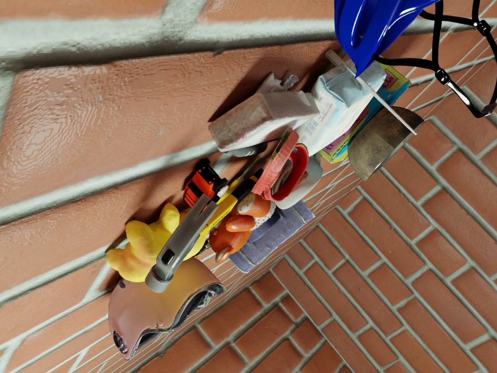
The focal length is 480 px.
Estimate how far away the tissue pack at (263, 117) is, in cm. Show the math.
Opposite edges: (218, 150), (310, 93)
Actual size ≈ 15.2 cm
Size in the image = sqrt((310 - 218)^2 + (150 - 93)^2) = 108 px
Depth = focal length * actual size / size in the image = 480 * 15.2 / 108 = 67.6 cm
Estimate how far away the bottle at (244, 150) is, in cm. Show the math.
Opposite edges: (224, 153), (267, 143)
Actual size ≈ 6.9 cm
Size in the image = sqrt((267 - 224)^2 + (153 - 143)^2) = 44 px
Depth = focal length * actual size / size in the image = 480 * 6.9 / 44 = 75.3 cm
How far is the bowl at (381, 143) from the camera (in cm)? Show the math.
Opposite edges: (409, 109), (352, 168)
Actual size ≈ 16.2 cm
Size in the image = sqrt((409 - 352)^2 + (168 - 109)^2) = 82 px
Depth = focal length * actual size / size in the image = 480 * 16.2 / 82 = 94.8 cm
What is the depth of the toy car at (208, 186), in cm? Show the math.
Opposite edges: (209, 160), (184, 201)
Actual size ≈ 7.5 cm
Size in the image = sqrt((209 - 184)^2 + (201 - 160)^2) = 48 px
Depth = focal length * actual size / size in the image = 480 * 7.5 / 48 = 75.0 cm
